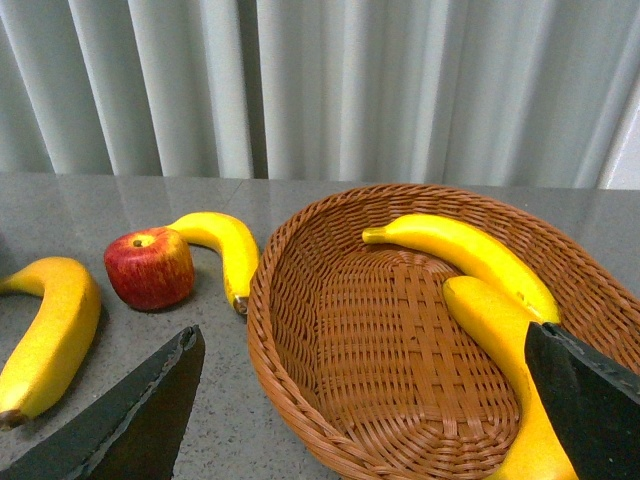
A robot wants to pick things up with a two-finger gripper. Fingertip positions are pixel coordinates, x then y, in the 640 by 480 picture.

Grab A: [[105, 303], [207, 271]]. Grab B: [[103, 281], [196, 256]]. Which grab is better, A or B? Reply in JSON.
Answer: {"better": "B", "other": "slips"}

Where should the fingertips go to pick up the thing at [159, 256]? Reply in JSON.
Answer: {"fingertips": [[98, 286], [202, 258]]}

